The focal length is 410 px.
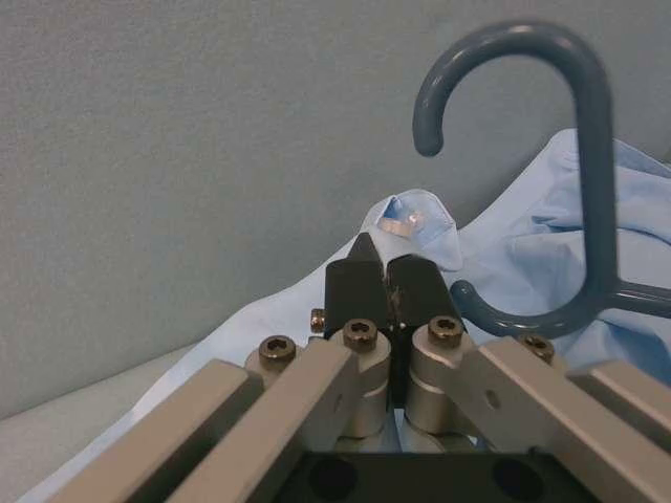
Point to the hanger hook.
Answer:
(589,147)

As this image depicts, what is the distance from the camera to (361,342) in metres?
0.125

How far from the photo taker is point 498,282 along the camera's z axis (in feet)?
0.884

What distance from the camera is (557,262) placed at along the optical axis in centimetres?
25.4

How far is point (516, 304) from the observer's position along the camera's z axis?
256 mm

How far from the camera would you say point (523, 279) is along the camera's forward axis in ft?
0.875
